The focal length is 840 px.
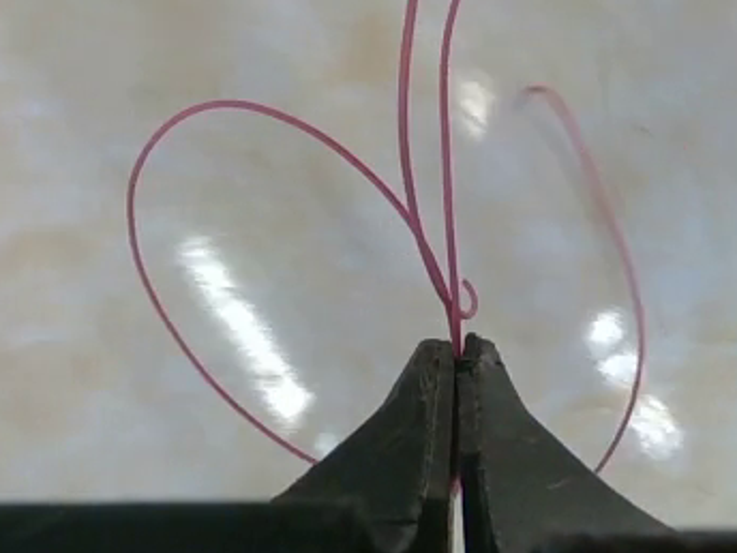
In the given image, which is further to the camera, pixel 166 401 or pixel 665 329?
pixel 166 401

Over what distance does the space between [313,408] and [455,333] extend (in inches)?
2.32

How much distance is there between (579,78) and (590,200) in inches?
1.23

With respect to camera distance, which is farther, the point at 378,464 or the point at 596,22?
the point at 596,22

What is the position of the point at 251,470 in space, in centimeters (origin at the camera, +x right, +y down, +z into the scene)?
(-3.4, 5.7, 25.1)

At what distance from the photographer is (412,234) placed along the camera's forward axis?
224 millimetres

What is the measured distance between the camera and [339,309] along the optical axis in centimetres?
23.3

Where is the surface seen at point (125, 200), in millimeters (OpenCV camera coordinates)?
(-67, -21, 238)

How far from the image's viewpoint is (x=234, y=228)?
9.20 inches

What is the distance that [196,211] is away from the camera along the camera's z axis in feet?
0.77

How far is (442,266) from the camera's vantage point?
0.735 ft

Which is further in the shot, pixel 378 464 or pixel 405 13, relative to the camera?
pixel 405 13

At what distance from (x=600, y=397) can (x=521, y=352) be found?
0.082 ft

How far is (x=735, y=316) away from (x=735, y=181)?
0.04 meters

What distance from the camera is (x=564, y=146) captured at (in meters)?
0.21

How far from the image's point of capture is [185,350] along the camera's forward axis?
0.807 ft

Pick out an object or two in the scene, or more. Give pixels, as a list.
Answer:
- pink wire (446, 125)

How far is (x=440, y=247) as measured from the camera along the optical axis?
0.732ft
